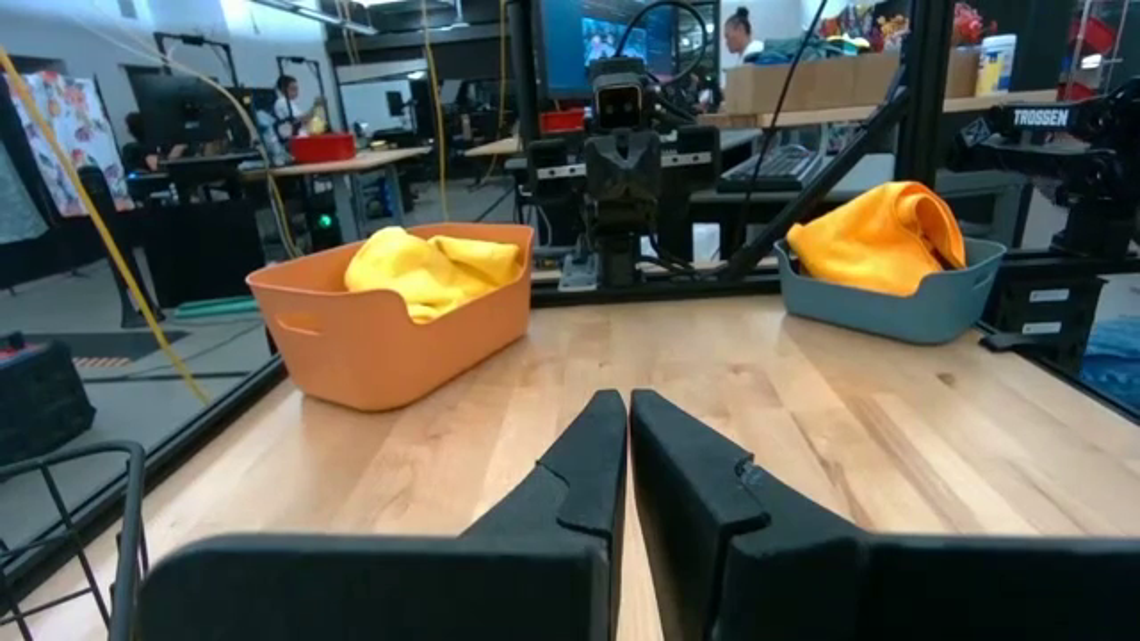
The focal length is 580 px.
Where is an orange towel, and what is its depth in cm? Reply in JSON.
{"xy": [873, 248], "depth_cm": 60.1}
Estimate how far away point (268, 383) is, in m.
0.591
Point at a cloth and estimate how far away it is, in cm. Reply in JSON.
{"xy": [446, 269], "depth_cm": 64.0}
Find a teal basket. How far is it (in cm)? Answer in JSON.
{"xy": [923, 319], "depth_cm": 54.5}
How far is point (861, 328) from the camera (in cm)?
59.2
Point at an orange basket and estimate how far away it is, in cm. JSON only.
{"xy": [366, 358], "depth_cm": 49.3}
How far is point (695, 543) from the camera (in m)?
0.069
